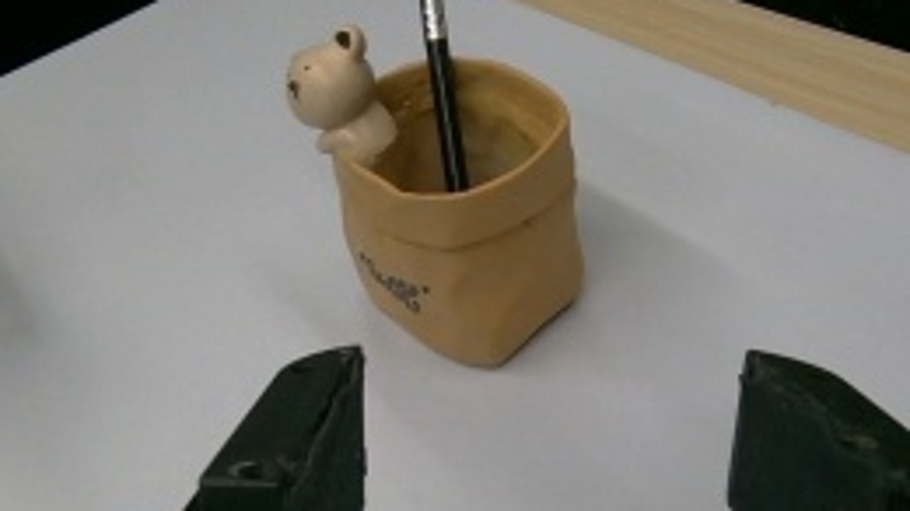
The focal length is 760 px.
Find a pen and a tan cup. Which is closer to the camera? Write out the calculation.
Pen: at (453, 141), depth ≈ 25.4 cm
Tan cup: at (467, 260), depth ≈ 22.8 cm
Compare the depths: 22.8 < 25.4
Closer: tan cup
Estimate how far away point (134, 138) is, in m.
0.41
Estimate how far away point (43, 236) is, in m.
0.37
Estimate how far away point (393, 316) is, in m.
0.28
